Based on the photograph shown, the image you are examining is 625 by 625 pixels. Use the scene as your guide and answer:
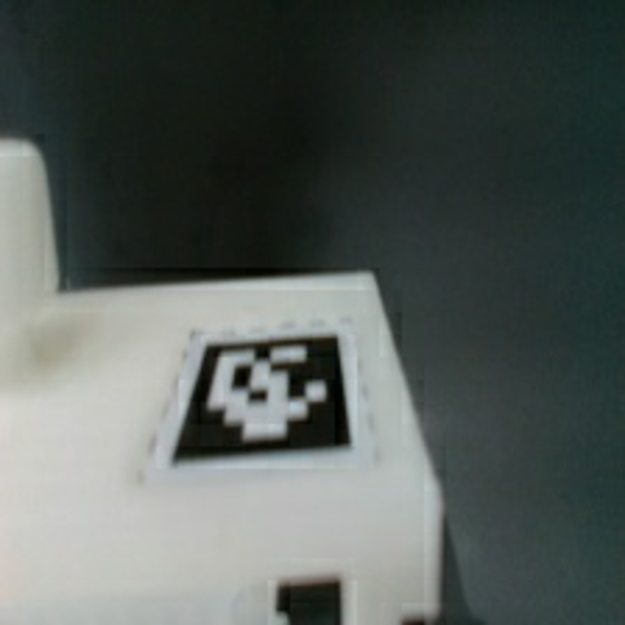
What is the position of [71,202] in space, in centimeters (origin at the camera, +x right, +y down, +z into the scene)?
(-6.9, -1.7, 12.5)

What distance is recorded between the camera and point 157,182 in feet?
0.408

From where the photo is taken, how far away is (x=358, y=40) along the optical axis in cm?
11.9

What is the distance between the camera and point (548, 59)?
0.121m

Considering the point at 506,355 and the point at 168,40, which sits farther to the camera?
the point at 506,355

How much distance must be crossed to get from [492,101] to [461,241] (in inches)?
0.91

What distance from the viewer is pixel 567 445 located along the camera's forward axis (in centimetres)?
14.5

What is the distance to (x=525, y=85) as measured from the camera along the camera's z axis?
4.82 inches

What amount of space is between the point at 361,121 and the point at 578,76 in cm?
6.0

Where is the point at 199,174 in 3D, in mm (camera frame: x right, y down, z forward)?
(-33, -21, 124)

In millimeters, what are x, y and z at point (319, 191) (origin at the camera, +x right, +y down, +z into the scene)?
(1, -19, 126)

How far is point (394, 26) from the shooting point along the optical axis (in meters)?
0.118

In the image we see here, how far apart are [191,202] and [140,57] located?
0.025m

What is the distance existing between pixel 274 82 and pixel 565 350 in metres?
0.100

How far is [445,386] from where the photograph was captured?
5.48 inches

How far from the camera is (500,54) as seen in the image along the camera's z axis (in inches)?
4.74

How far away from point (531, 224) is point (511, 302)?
0.046 feet

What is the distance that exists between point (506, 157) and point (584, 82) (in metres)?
0.023

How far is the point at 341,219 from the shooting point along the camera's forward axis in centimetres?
12.8
